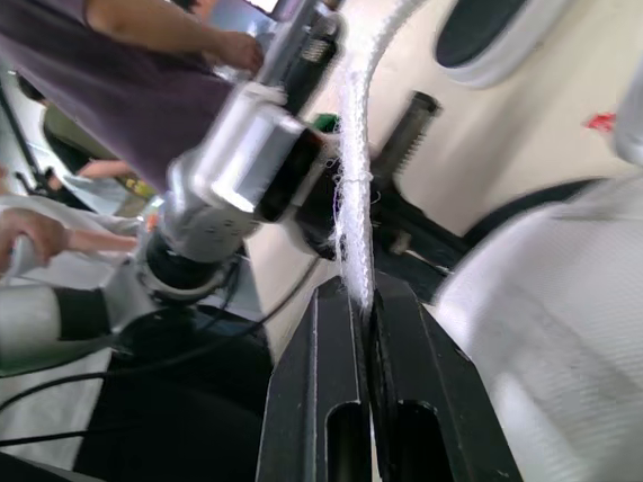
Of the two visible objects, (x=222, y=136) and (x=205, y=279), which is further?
(x=205, y=279)

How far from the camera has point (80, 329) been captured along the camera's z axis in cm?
32.9

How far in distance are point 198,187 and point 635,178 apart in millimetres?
141

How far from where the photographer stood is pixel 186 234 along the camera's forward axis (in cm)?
28.2

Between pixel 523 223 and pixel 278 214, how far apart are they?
0.091 metres

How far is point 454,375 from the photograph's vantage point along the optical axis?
0.065 m

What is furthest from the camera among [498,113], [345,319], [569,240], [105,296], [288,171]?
[105,296]

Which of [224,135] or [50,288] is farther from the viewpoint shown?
[50,288]

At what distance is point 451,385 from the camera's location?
0.208 feet

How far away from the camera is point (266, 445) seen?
0.058m

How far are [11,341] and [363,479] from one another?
33.2 cm

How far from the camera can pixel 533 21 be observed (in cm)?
23.9

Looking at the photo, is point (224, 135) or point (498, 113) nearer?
point (224, 135)

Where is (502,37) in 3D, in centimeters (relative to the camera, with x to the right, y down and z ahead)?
(10.1, -11.4, 24.3)

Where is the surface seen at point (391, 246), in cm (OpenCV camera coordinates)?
(3.0, 0.2, 18.9)

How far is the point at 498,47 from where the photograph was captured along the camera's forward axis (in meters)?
0.247

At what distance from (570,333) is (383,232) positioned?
3.91 inches

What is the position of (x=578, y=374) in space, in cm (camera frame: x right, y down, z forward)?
(5.5, 2.9, 9.2)

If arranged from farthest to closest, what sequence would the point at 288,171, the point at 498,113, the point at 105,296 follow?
the point at 105,296
the point at 498,113
the point at 288,171

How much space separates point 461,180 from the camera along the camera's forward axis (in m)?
0.250

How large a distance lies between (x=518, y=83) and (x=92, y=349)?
1.148 feet

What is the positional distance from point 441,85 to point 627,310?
0.823ft

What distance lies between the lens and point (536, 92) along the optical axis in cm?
22.9
